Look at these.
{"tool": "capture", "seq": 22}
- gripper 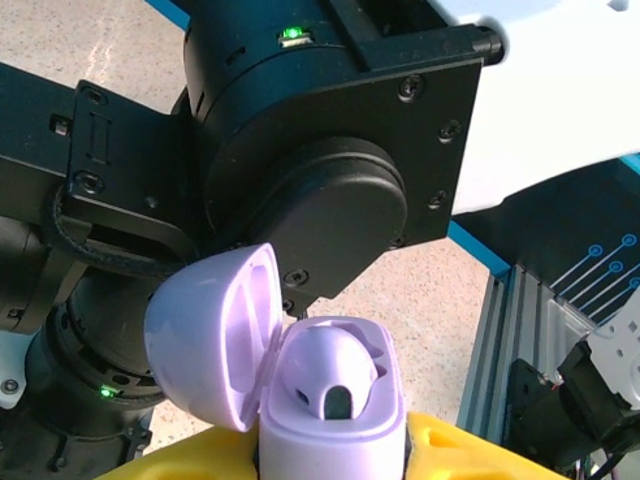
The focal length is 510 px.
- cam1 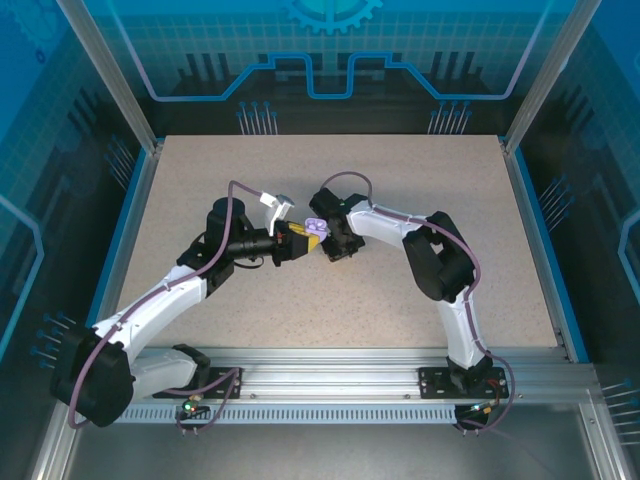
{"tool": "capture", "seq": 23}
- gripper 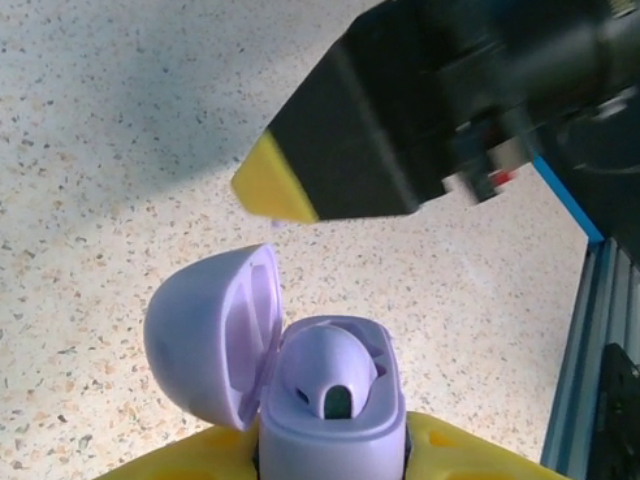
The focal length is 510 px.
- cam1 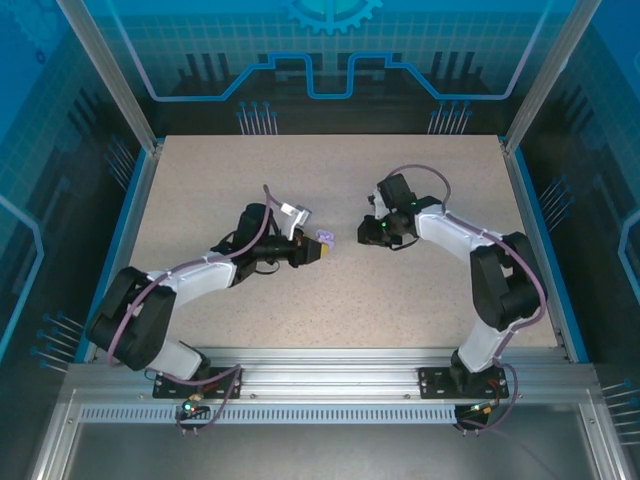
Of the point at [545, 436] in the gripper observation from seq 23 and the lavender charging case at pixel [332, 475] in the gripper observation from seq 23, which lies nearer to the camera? lavender charging case at pixel [332, 475] in the gripper observation from seq 23
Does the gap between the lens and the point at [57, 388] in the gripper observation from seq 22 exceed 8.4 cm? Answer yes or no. Yes
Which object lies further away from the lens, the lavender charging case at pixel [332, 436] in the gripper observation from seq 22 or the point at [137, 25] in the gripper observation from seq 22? point at [137, 25] in the gripper observation from seq 22
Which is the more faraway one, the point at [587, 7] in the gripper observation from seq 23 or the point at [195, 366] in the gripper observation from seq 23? point at [587, 7] in the gripper observation from seq 23
